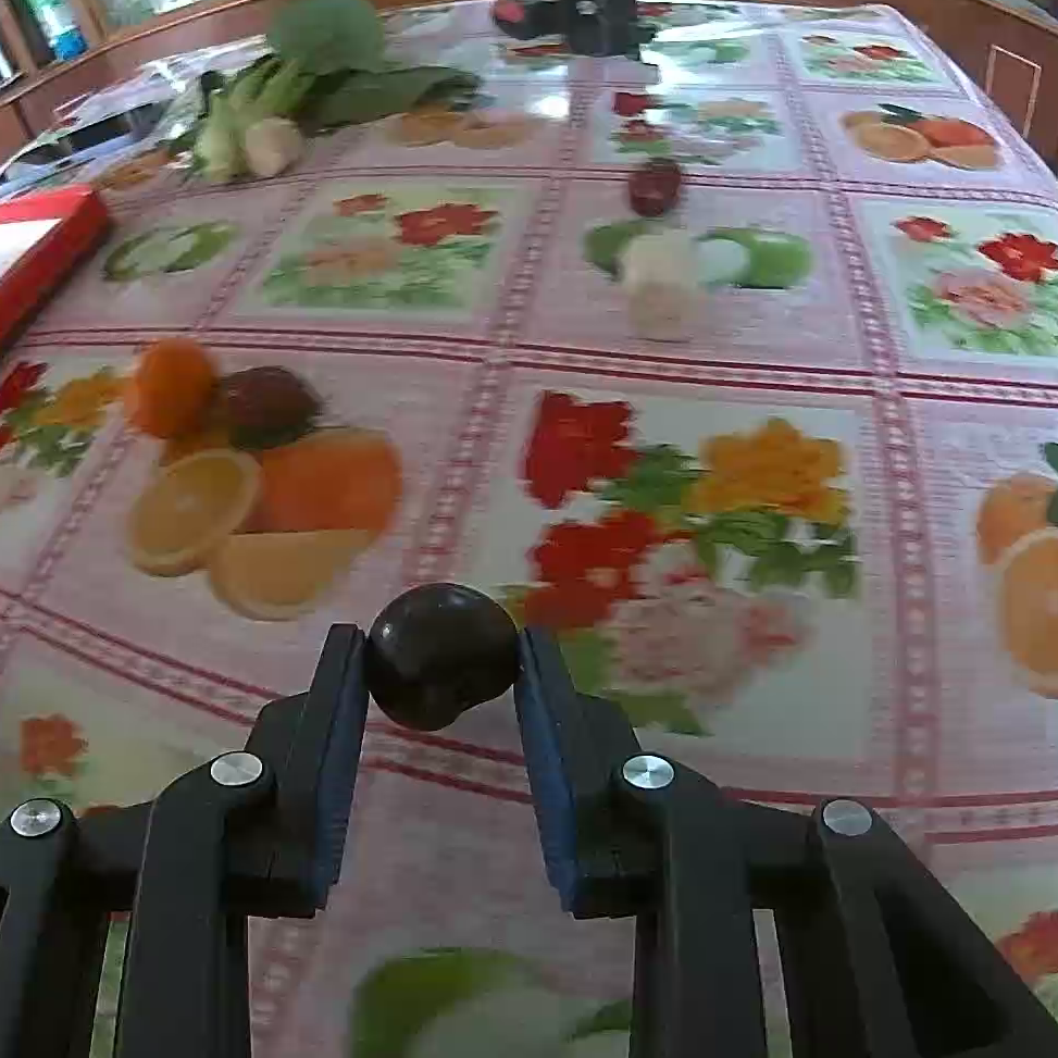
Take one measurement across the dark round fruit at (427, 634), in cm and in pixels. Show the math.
True span ≈ 2.4 cm
Opposite edges: (403, 594), (471, 707)
Span in the image = √((471 − 403)² + (707 − 594)²) = 132 px
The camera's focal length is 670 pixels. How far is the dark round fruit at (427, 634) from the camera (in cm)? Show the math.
Distance from the camera = focal length × true span / span in the image = 670 × 2.4 / 132 = 12.2 cm
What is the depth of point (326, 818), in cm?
7.5
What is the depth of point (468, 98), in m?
0.35
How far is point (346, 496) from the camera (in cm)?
18.4
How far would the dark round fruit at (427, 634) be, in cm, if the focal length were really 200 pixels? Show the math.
Distance from the camera = focal length × true span / span in the image = 200 × 2.4 / 132 = 3.6 cm
